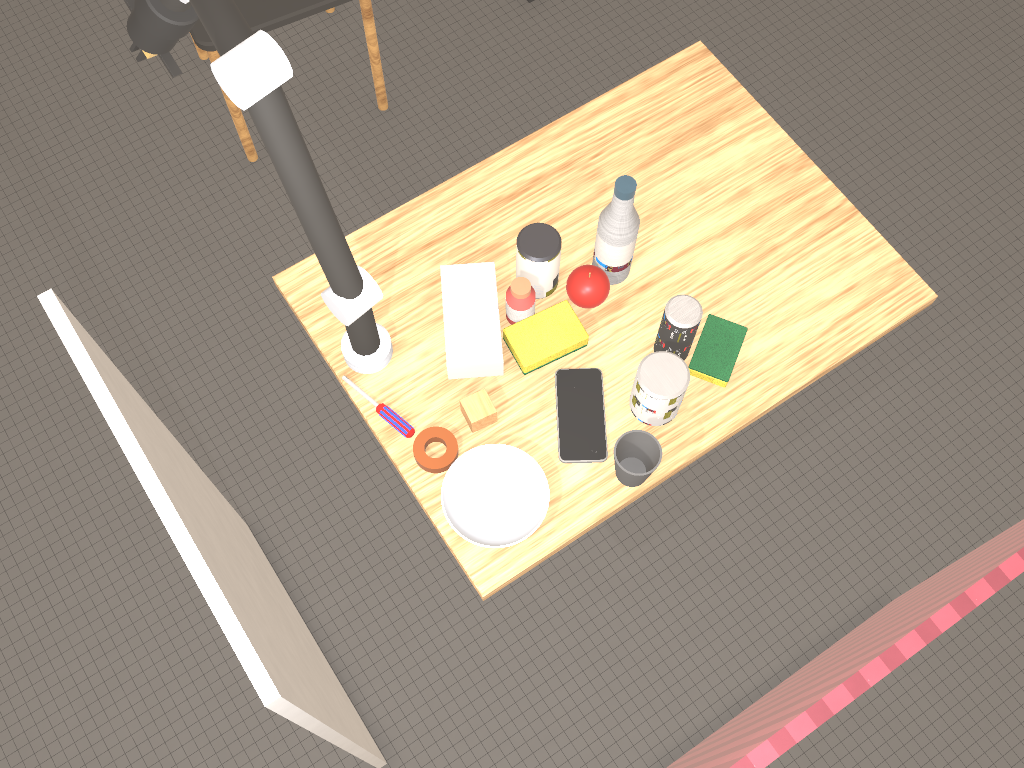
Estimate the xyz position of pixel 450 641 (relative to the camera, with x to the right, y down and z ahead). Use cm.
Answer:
(-13.5, 56.7, 233.8)

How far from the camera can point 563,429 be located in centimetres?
154.7

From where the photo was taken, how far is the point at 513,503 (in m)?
1.507

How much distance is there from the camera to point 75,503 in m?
2.460

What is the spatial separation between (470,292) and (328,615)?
106.6cm

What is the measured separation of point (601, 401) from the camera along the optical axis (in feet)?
5.134

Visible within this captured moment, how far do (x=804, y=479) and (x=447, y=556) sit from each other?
2.797 feet

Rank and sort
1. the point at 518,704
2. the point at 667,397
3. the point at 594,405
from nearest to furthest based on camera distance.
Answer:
the point at 667,397
the point at 594,405
the point at 518,704

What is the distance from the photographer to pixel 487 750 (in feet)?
7.378

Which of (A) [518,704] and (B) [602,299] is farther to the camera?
(A) [518,704]

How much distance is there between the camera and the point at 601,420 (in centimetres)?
155.3

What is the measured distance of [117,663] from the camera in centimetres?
231.7

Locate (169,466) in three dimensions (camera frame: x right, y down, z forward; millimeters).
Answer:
(-488, 117, 1512)

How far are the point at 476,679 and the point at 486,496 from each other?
36.64 inches

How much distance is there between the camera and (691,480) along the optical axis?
2487 millimetres

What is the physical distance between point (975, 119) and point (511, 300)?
6.350 feet

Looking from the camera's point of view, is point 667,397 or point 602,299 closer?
point 667,397
